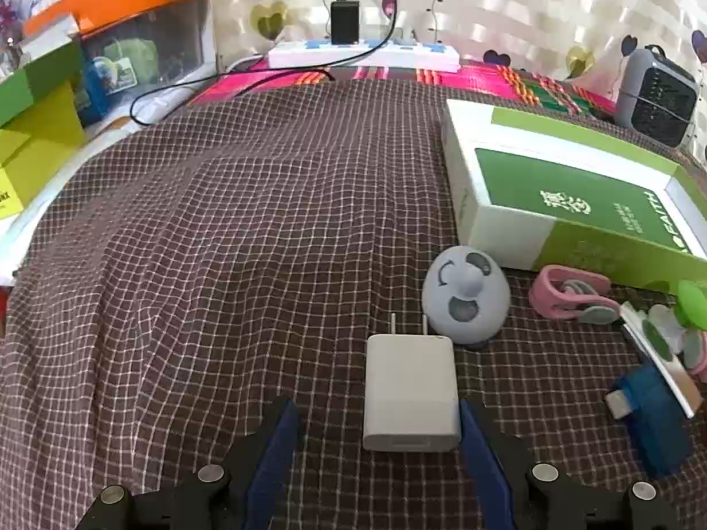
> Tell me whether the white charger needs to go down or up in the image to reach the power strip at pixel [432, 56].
Up
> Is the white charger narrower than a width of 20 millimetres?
Nope
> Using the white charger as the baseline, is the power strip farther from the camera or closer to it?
Farther
